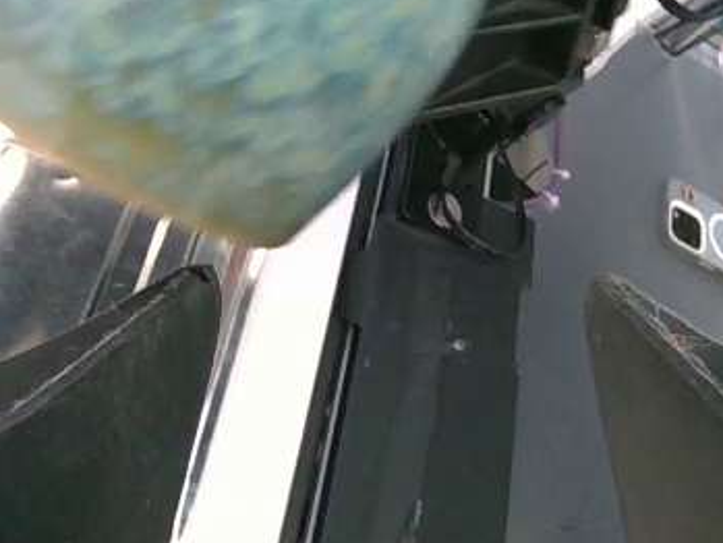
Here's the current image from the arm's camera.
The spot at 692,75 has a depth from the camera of 84.8 cm.
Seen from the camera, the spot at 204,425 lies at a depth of 49.3 cm.
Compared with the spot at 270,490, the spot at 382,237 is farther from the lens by 9.7 cm.
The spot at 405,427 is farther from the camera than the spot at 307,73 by 43.4 cm.
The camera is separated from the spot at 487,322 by 61.4 cm.
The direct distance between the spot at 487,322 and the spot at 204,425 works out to 22.8 cm.
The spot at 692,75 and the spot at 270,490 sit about 64.0 cm from each other.
